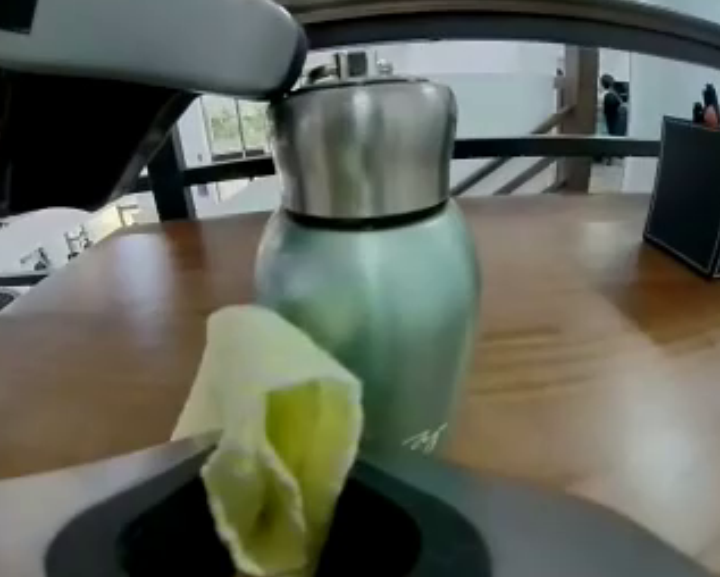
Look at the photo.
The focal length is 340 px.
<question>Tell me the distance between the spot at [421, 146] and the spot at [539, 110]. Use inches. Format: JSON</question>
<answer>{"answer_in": 101.2}</answer>
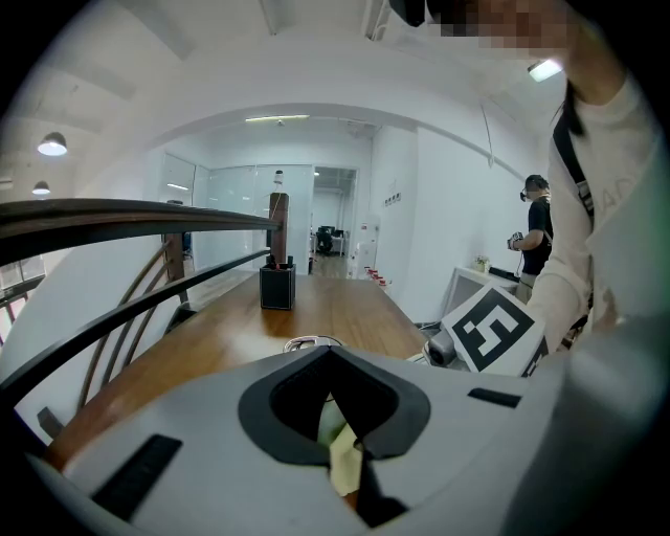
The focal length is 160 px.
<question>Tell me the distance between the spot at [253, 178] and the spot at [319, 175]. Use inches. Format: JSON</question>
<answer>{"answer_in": 64.0}</answer>
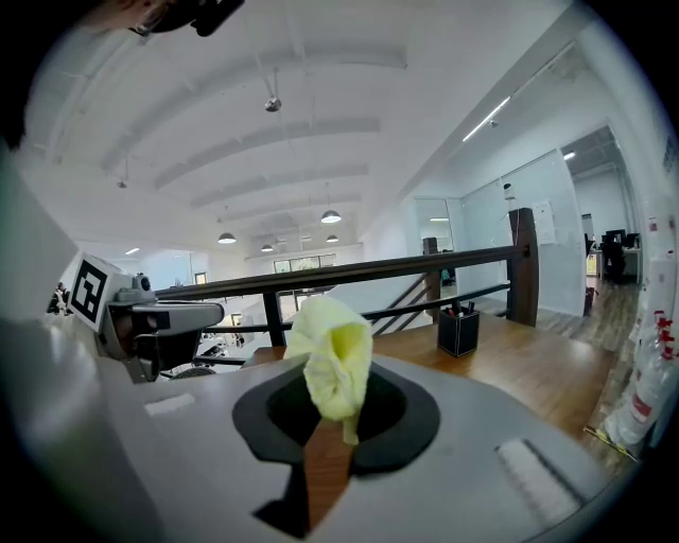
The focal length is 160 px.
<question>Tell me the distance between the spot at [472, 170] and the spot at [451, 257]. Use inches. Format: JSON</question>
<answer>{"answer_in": 151.3}</answer>
